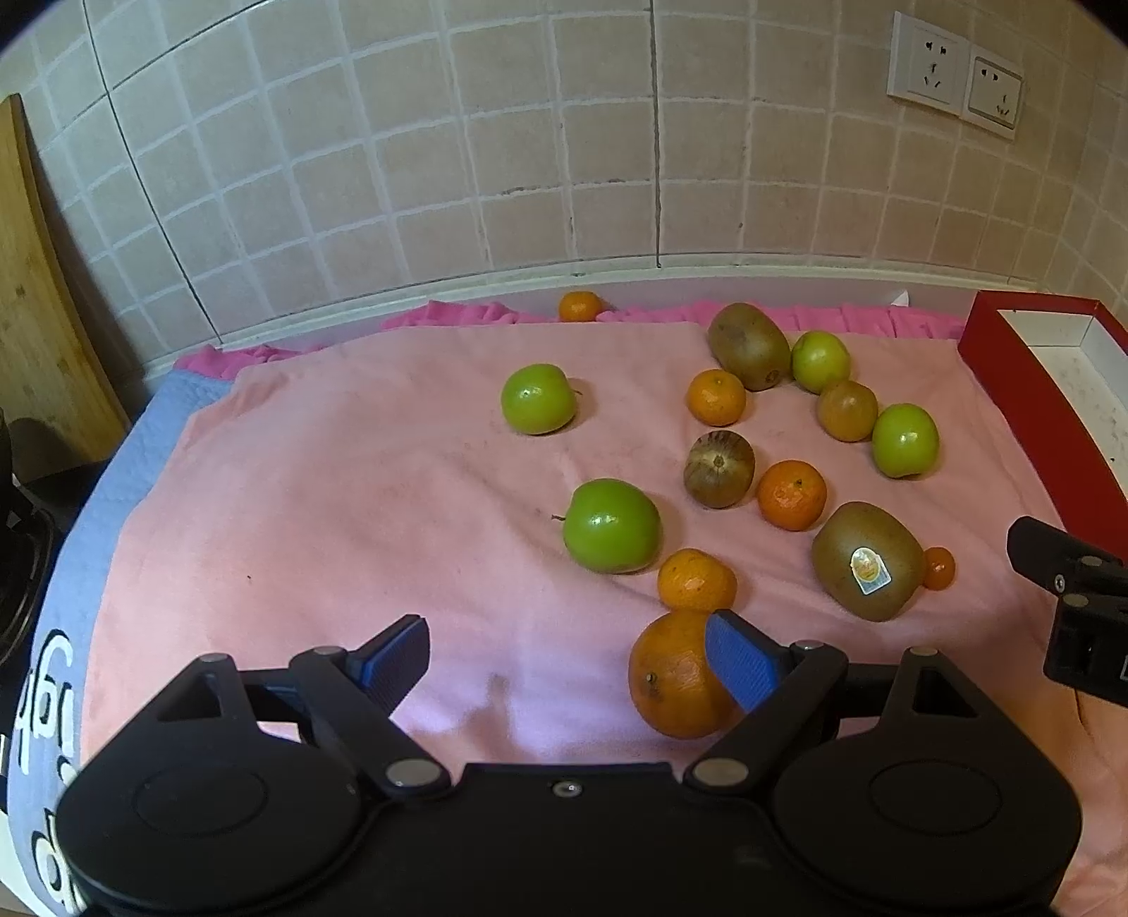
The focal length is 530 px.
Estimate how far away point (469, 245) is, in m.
0.421
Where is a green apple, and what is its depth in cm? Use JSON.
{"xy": [610, 524], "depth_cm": 26.6}
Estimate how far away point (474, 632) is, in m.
0.270
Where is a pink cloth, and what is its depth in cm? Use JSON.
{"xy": [318, 508], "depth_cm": 30.1}
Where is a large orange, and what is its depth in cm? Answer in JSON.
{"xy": [670, 681], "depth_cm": 20.8}
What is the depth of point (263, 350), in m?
0.456
